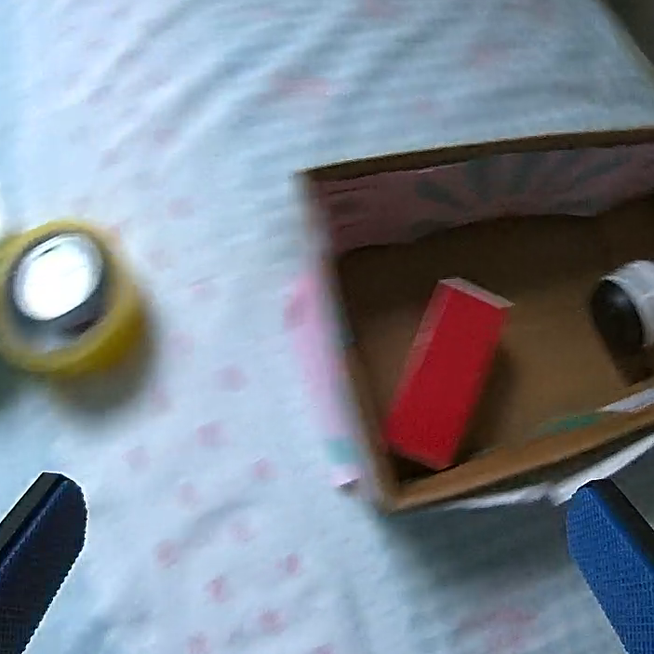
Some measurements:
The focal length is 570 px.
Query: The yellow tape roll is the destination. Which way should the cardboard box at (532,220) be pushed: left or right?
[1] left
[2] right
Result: [1] left
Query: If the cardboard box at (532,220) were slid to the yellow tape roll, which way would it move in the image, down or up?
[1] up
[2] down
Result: [2] down
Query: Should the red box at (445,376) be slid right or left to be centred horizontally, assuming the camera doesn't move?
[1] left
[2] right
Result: [1] left
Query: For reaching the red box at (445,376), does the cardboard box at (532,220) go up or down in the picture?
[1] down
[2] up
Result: [1] down
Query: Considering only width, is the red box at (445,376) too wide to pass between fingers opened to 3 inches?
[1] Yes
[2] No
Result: [2] No
